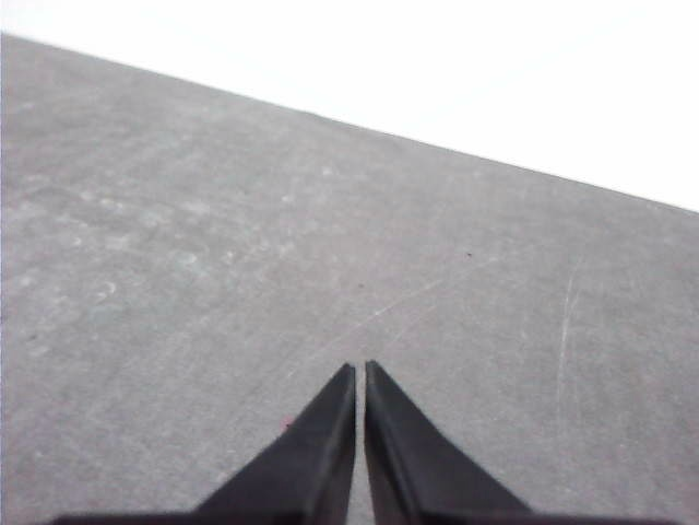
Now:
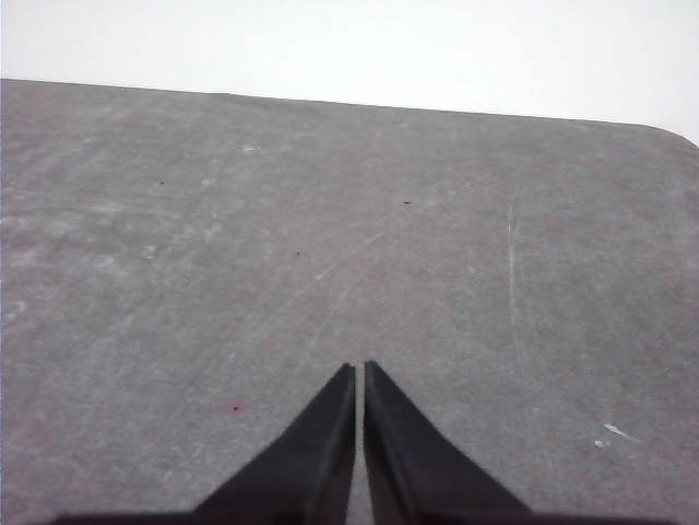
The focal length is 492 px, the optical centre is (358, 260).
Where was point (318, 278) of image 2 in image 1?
[376, 314]
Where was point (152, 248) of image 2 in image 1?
[231, 255]
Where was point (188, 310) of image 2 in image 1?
[256, 320]
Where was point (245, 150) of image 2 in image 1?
[324, 173]
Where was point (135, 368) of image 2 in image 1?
[205, 367]
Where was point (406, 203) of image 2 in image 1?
[468, 255]
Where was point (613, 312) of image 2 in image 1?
[658, 408]
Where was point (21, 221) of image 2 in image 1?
[119, 206]
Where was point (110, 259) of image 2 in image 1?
[194, 258]
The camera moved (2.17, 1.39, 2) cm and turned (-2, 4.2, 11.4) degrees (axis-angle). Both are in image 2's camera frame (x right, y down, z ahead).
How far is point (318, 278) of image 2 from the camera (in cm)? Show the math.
Same point in image 1: (376, 314)
Lens distortion: small
With the camera's turn undone = (376, 314) rotated by (2, -4.2, -11.4) degrees = (349, 296)
Parallax in x = 349 - 318 = 31 px
Pixels from centre = 349 - 358 = -9 px
Depth = (focal length * move right - pixels from centre * move ahead) / parallax = (492 * 2.17 - (-9) * 2) / 31 = (1067.64 - (-18)) / 31 = 1085.64 / 31 = 35.0 cm
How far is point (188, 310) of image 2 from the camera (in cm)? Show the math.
Same point in image 1: (256, 320)
Lens distortion: small
With the camera's turn undone = (256, 320) rotated by (2, -4.2, -11.4) degrees = (231, 326)
Parallax in x = 231 - 188 = 43 px
Pixels from centre = 231 - 358 = -127 px
Depth = (focal length * move right - pixels from centre * move ahead) / parallax = (492 * 2.17 - (-127) * 2) / 43 = (1067.64 - (-254)) / 43 = 1321.64 / 43 = 30.7 cm
